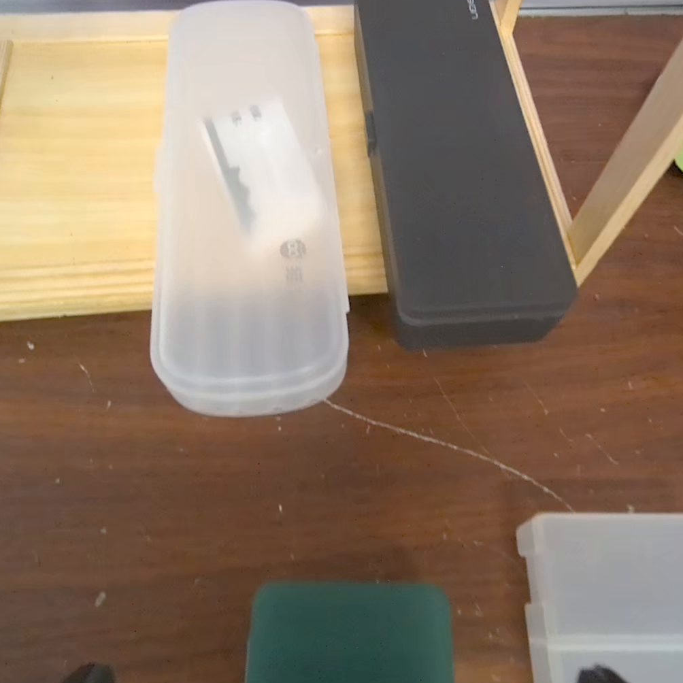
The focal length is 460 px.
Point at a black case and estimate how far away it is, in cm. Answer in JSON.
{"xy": [477, 261], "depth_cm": 17.8}
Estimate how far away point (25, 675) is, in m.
0.163
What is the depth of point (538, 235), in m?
0.182
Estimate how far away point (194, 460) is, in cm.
19.4
